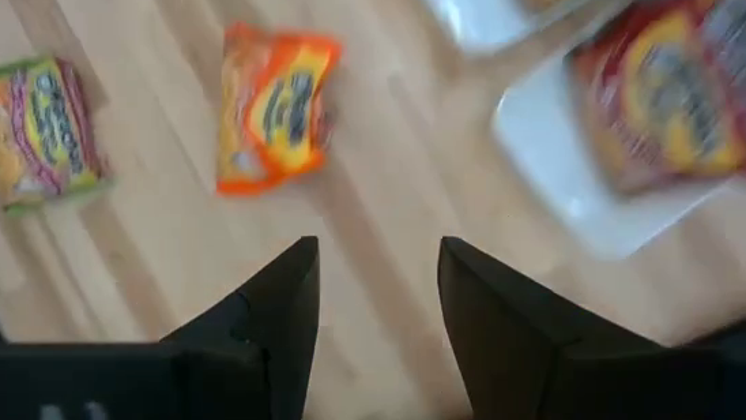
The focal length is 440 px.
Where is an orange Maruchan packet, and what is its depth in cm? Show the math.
Pixel: (274, 124)
Edge pixels: (262, 191), (285, 33)
Size in the image = √((285 - 262)² + (191 - 33)²) = 160 px
Actual size ≈ 13.5 cm
Depth = focal length · actual size / size in the image = 440 · 13.5 / 160 = 37.1 cm
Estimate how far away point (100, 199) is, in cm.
43.4
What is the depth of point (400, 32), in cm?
38.8
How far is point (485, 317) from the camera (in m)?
0.078
